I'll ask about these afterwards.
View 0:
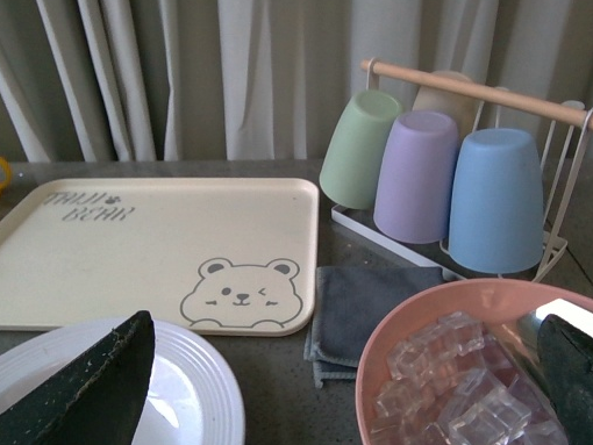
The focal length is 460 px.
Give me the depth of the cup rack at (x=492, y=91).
41.1 cm
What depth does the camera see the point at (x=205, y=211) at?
57.6 cm
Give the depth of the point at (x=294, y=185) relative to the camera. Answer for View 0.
61.9 cm
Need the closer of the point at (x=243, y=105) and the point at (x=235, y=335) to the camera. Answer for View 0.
the point at (x=235, y=335)
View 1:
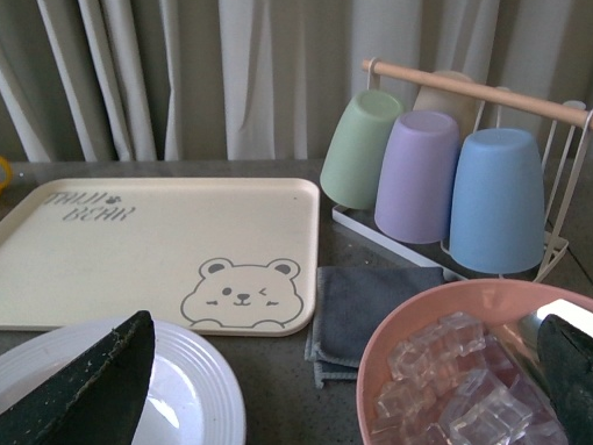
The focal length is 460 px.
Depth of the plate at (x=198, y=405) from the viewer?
31.9 cm
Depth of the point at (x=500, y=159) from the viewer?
34.2 cm
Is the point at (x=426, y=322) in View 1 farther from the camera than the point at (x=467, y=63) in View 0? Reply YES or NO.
NO
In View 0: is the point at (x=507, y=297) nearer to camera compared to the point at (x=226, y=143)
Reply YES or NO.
YES
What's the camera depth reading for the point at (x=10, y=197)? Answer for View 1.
63.3 cm
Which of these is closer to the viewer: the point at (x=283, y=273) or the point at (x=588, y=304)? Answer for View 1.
the point at (x=588, y=304)
